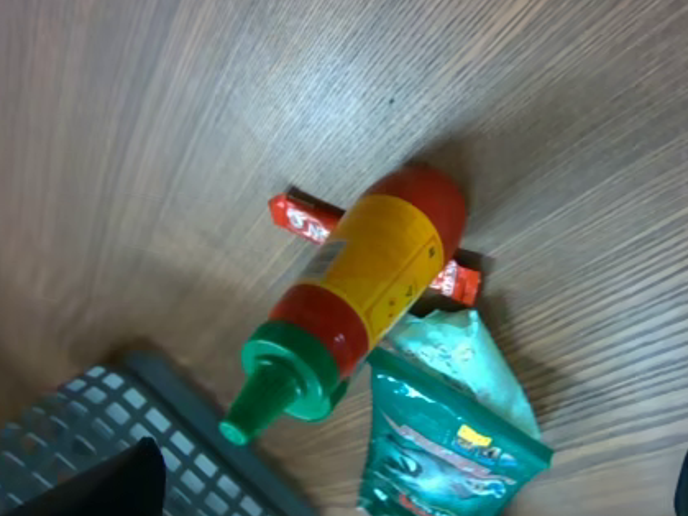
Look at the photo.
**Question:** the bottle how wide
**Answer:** approximately 1.7 inches

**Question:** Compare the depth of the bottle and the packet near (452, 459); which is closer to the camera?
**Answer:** the bottle

